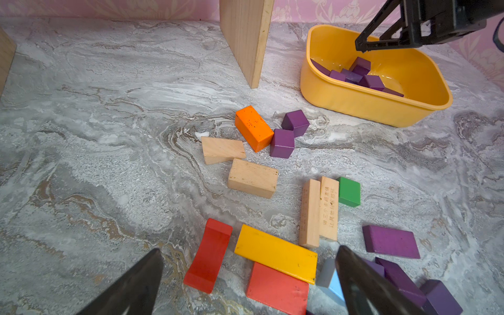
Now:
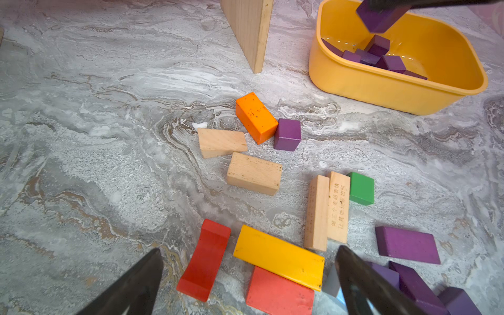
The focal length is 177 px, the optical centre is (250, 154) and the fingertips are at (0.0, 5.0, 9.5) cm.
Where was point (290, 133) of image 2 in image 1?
[284, 142]
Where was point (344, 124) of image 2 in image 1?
[333, 135]
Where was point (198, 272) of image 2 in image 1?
[202, 268]
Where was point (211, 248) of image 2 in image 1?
[214, 246]
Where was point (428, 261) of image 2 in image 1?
[410, 256]
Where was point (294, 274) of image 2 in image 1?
[291, 268]
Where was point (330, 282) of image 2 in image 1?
[323, 276]
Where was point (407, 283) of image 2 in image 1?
[391, 275]
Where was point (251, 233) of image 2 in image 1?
[251, 232]
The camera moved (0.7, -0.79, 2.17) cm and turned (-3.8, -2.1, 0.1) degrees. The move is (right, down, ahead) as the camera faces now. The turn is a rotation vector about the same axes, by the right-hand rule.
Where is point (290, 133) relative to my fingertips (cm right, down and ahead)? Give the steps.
In image 1: (284, 142)
Lens distortion: small
Without the rotation = (284, 142) rotated by (3.8, 2.1, -0.1) degrees = (291, 130)
Disparity in y = 130 - 133 = -3 px, too small to triangulate
Depth ~ 22.3 cm
Right of the camera ~ 5.1 cm
Down from the camera ~ -2.5 cm
From the fingertips = (right, down, depth) - fingertips = (5.1, -2.5, 22.3) - (0.0, 5.0, 9.5) = (5.1, -7.5, 12.8) cm
Between the fingers? no
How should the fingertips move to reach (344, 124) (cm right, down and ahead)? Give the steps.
In image 1: (333, 135)
Lens distortion: small
Without the rotation = (333, 135) rotated by (3.8, 2.1, -0.1) degrees = (342, 122)
Disparity in x = 342 - 344 = -2 px, too small to triangulate
Depth ~ 27.5 cm
Right of the camera ~ 14.8 cm
Down from the camera ~ -4.4 cm
From the fingertips = (right, down, depth) - fingertips = (14.8, -4.4, 27.5) - (0.0, 5.0, 9.5) = (14.8, -9.4, 18.0) cm
Between the fingers? no
